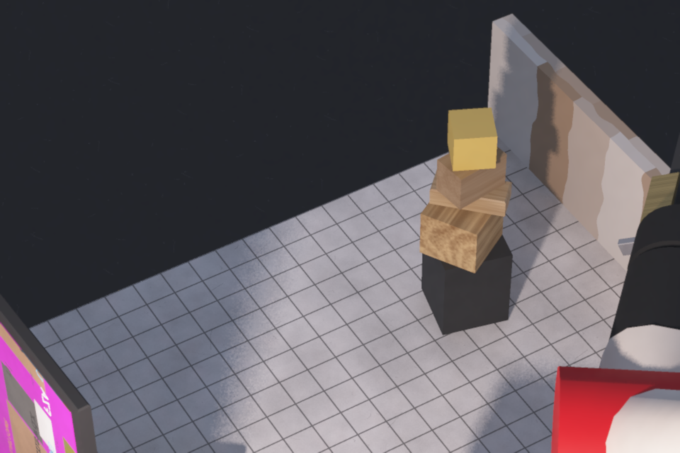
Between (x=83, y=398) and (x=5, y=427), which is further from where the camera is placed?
(x=5, y=427)

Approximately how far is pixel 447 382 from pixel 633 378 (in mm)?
396

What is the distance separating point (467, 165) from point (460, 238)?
0.065 metres

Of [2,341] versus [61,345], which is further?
[61,345]

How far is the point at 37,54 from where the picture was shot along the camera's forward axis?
3291 mm

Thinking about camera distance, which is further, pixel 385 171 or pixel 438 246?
pixel 385 171

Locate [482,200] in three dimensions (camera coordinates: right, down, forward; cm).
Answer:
(10.9, -2.0, 164.7)

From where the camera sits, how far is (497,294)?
1.712m

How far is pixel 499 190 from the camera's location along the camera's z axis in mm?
1652

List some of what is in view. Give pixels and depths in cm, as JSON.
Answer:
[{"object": "block", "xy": [469, 180], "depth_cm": 162.3}]

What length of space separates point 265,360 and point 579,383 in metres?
0.457

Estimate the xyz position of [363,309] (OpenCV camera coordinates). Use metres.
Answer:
(0.019, 0.068, 1.748)

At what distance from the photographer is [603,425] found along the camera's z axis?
1284 mm

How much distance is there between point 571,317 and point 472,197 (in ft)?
0.542

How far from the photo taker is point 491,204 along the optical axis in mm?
1647

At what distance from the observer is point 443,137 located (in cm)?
315.1

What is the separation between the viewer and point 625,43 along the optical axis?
329.7 centimetres

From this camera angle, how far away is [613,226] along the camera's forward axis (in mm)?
1766
